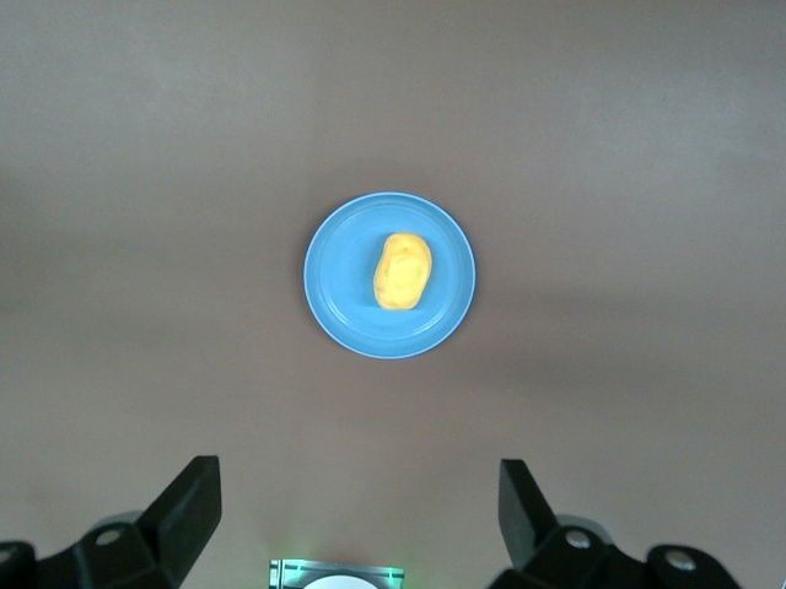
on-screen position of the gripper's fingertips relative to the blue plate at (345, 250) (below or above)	below
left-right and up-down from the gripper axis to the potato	right 2.1 cm; up 4.4 cm
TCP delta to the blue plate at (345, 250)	left 4.4 cm; up 6.7 cm; forward 40.2 cm
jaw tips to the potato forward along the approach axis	35.7 cm
